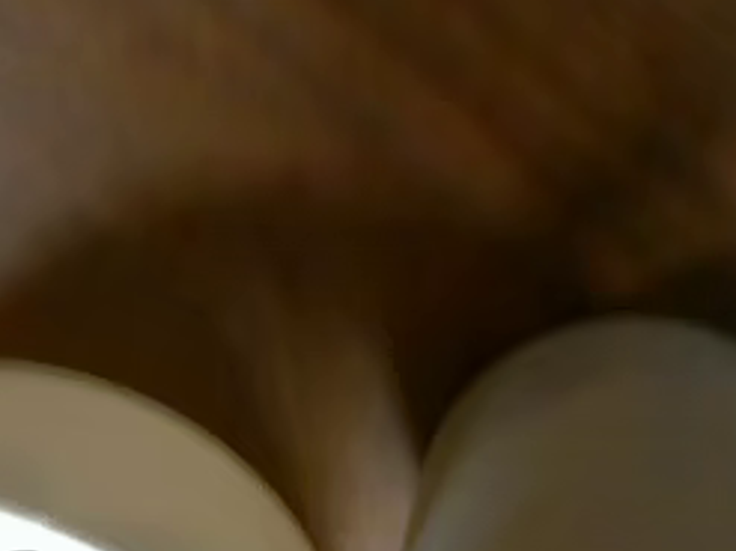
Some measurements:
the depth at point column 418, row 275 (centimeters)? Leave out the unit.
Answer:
13.5
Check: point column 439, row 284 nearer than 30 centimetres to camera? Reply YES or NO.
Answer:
YES
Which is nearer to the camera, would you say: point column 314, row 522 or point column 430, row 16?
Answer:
point column 430, row 16
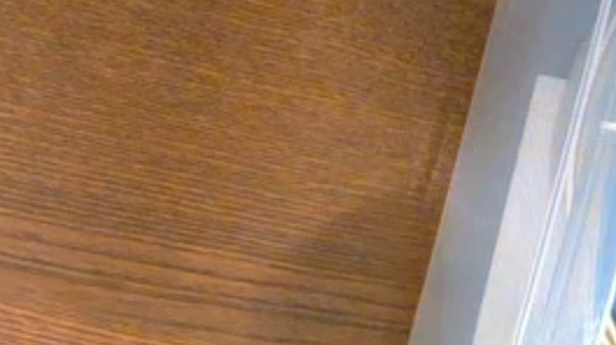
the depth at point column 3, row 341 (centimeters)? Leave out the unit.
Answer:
27.7
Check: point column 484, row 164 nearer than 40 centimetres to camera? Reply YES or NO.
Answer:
YES
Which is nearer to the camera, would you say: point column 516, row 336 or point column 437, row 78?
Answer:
point column 516, row 336
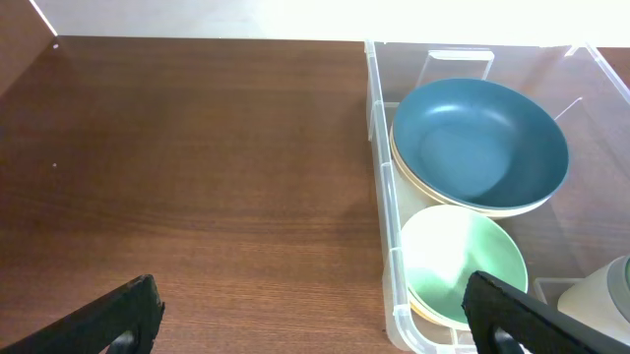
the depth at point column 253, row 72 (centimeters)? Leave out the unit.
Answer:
57.1
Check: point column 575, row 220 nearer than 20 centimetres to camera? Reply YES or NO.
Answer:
NO
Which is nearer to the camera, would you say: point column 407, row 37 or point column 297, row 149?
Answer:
point column 297, row 149
